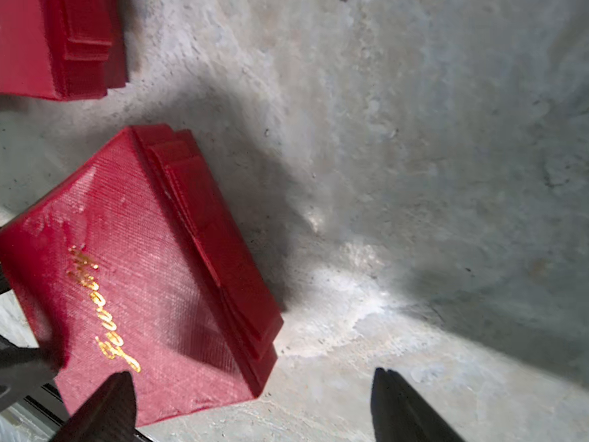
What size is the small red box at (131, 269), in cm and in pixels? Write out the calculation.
Physical size: about 8.6 cm
Opposite edges: (83, 166), (197, 410)
Size in pixels = sqrt((197 - 83)^2 + (410 - 166)^2) = 269 px
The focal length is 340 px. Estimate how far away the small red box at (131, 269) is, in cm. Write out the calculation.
Depth = focal length * physical size / size in pixels = 340 * 8.6 / 269 = 10.9 cm
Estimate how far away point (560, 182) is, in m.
0.086
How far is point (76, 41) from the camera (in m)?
0.108
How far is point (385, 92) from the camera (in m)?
0.098
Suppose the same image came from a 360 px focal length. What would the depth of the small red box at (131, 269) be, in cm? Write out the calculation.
Depth = focal length * physical size / size in pixels = 360 * 8.6 / 269 = 11.5 cm
